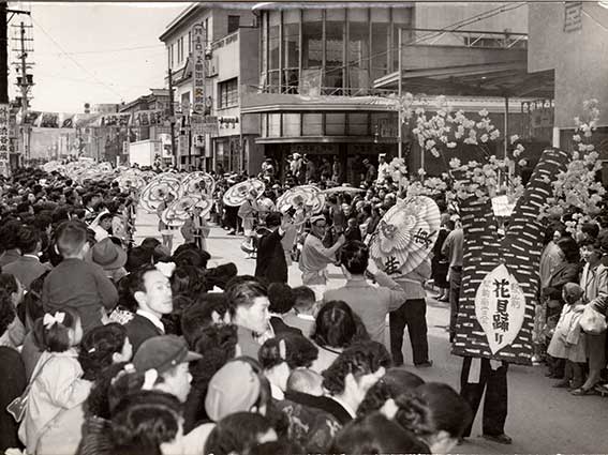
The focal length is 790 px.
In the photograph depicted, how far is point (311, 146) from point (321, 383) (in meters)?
18.3

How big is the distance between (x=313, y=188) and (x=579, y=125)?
6166 millimetres

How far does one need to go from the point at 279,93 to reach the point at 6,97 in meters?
5.94

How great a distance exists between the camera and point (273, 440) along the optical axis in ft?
10.6

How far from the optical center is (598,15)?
7.92 metres

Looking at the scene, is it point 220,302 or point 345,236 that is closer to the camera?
point 220,302

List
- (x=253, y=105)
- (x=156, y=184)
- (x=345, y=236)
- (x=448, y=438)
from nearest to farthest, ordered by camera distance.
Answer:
1. (x=448, y=438)
2. (x=345, y=236)
3. (x=156, y=184)
4. (x=253, y=105)

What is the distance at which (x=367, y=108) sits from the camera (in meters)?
15.0

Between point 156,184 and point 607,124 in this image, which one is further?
point 156,184

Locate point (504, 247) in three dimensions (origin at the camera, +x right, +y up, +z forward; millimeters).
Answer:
(1458, -148, 5722)

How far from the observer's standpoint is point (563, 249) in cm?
745

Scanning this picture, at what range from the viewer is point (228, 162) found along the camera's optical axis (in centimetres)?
2535

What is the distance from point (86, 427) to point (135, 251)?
12.8 feet

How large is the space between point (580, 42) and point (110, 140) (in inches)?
1842

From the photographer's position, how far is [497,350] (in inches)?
225

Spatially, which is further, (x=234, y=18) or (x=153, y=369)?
(x=234, y=18)

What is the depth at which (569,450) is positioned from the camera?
5698 mm

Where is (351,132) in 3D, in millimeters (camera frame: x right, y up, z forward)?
(1235, 2499, 20609)

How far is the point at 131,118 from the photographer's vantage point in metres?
42.1

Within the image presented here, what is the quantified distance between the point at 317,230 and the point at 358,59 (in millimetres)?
5766

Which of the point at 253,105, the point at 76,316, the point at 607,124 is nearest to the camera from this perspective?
the point at 76,316

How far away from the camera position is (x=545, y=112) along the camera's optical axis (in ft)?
40.3

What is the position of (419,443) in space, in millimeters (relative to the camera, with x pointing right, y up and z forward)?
(469, -878, 3189)
